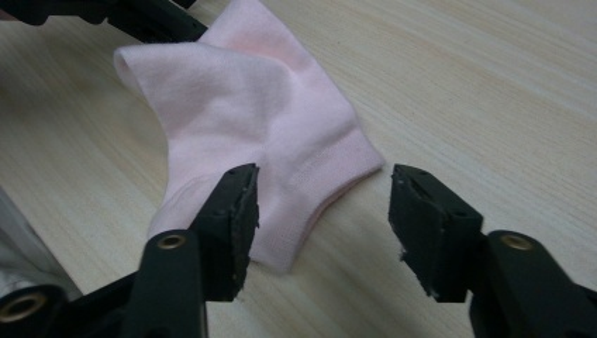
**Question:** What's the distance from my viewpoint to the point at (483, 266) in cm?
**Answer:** 6.6 centimeters.

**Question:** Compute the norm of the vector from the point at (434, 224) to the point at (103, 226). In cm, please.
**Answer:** 13.5 centimeters.

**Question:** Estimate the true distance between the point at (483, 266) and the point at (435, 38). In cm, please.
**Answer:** 12.9 centimeters.

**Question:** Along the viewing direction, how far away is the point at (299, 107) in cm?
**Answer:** 14.0 centimeters.

